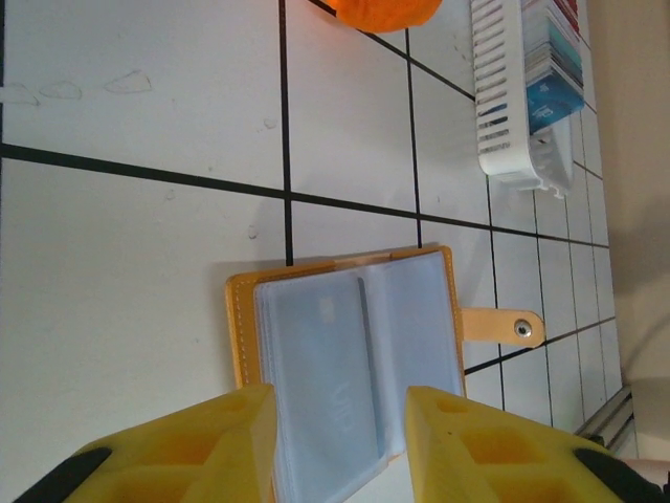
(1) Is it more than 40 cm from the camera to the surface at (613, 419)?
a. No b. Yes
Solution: b. Yes
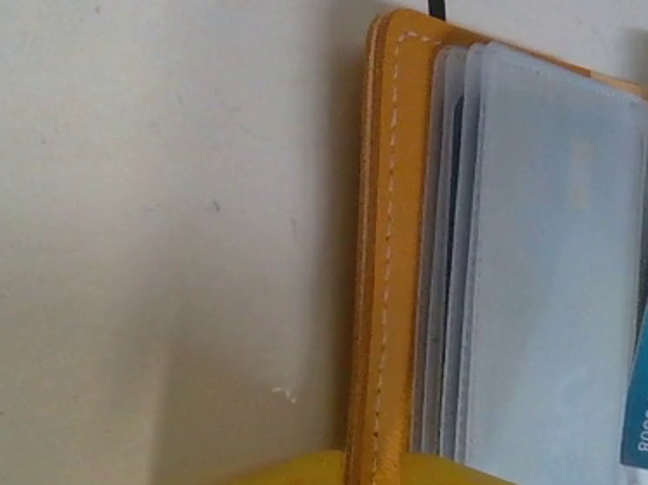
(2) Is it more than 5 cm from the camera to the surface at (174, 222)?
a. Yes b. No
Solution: a. Yes
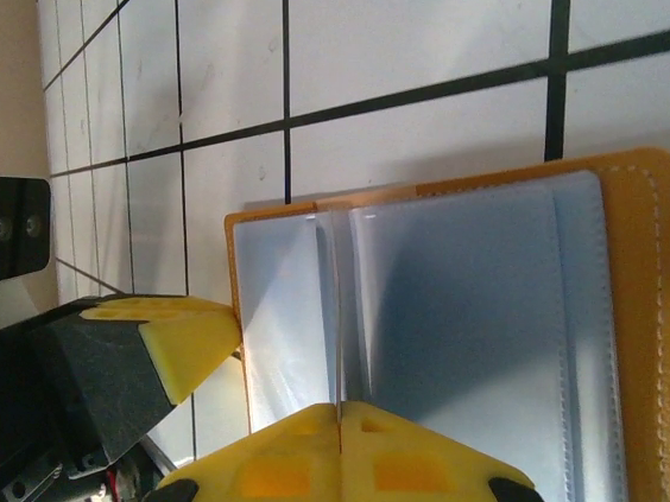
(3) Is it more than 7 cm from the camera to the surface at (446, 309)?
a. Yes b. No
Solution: a. Yes
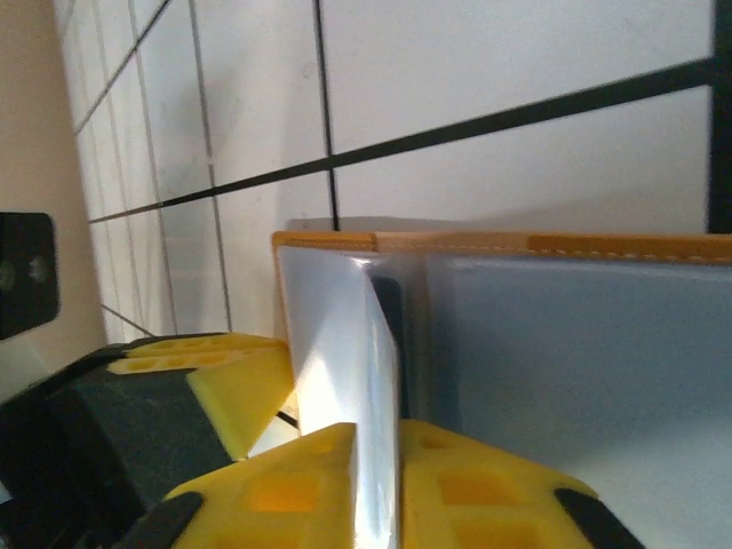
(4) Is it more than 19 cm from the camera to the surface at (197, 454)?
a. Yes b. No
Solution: b. No
